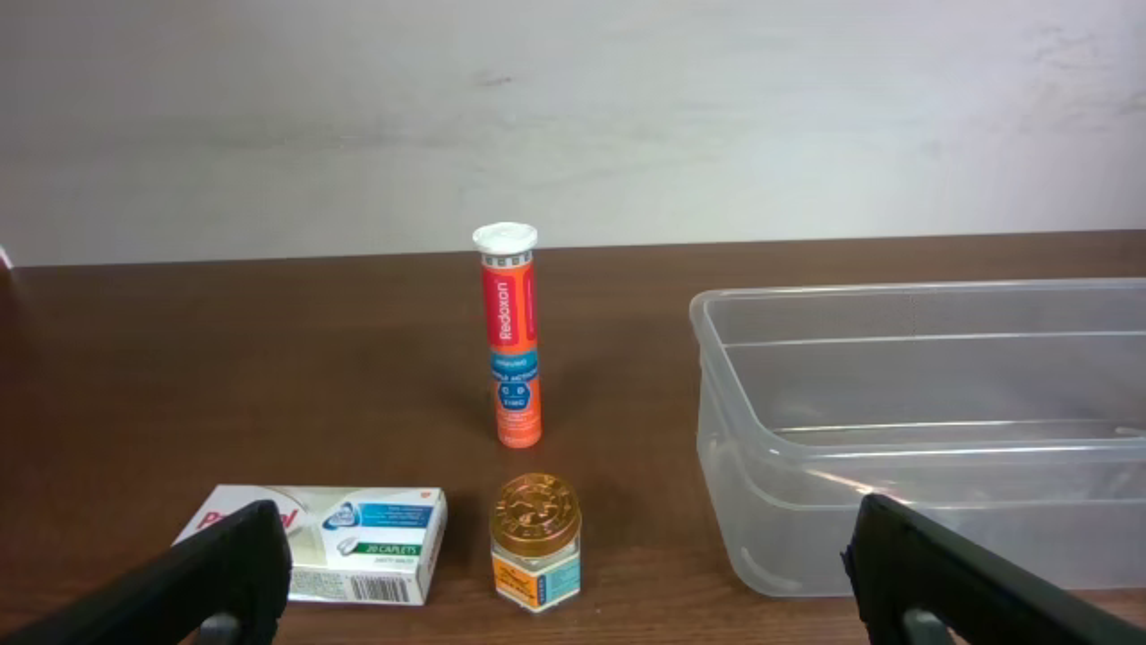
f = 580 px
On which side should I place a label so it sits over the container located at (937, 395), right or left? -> right
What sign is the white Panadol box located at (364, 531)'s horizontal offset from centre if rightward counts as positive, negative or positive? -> negative
